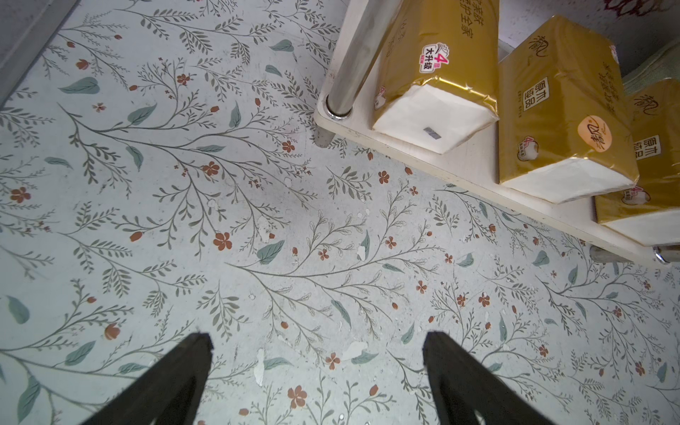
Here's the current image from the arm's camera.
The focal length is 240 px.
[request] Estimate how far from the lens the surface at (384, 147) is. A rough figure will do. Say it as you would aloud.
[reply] Twenty-four centimetres
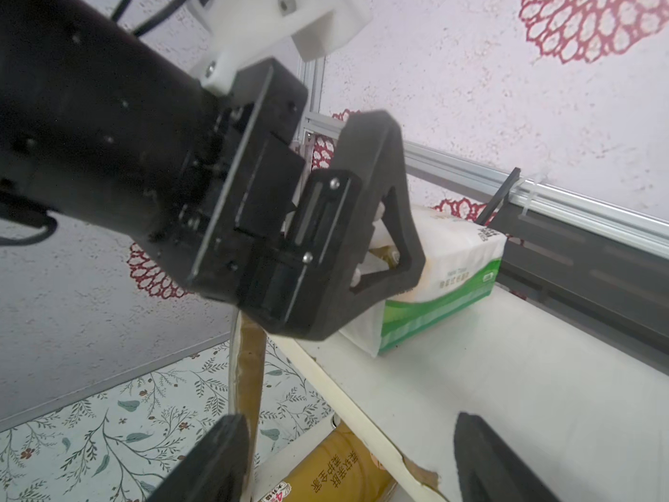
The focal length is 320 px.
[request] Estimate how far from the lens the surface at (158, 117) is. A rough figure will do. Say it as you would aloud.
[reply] Nine centimetres
